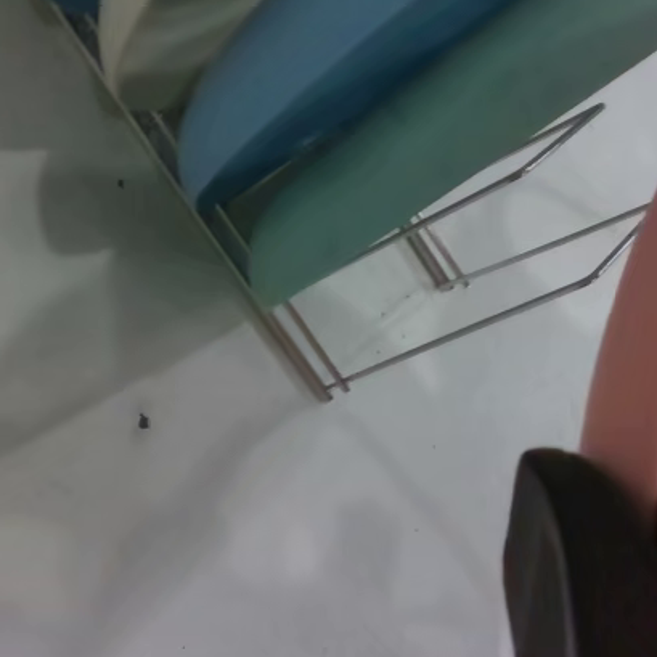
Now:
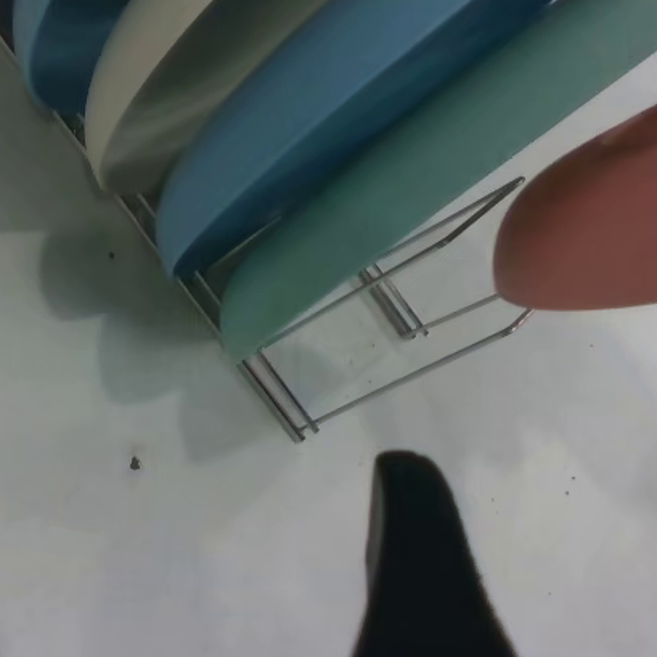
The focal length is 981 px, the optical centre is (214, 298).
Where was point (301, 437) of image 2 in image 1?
[328, 397]
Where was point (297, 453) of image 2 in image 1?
[324, 415]
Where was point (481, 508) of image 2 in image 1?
hidden
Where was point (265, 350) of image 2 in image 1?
[294, 298]
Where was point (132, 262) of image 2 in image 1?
[144, 193]
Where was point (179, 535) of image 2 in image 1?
[189, 505]
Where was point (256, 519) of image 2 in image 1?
[276, 488]
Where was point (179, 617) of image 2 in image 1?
[187, 598]
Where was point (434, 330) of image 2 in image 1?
[476, 281]
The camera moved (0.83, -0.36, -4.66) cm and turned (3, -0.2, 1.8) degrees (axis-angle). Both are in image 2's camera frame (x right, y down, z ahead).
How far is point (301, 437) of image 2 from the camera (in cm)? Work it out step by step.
In image 1: (328, 397)
Lens distortion: small
With the camera's turn undone = (328, 397) rotated by (-3, 0.2, -1.8) degrees = (336, 446)
Disparity in x = 336 - 301 = 35 px
Pixels from centre = 336 - 214 = 122 px
Depth = (focal length * move right - pixels from centre * move ahead) / disparity = (981 * 0.83 - 122 * (-4.66)) / 35 = (814.23 - (-568.52)) / 35 = 1382.75 / 35 = 39.5 cm
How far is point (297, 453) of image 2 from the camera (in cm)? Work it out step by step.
In image 1: (324, 415)
Lens distortion: small
With the camera's turn undone = (324, 415) rotated by (-3, 0.2, -1.8) degrees = (333, 464)
Disparity in x = 333 - 297 = 36 px
Pixels from centre = 333 - 214 = 119 px
Depth = (focal length * move right - pixels from centre * move ahead) / disparity = (981 * 0.83 - 119 * (-4.66)) / 36 = (814.23 - (-554.54)) / 36 = 1368.77 / 36 = 38.0 cm
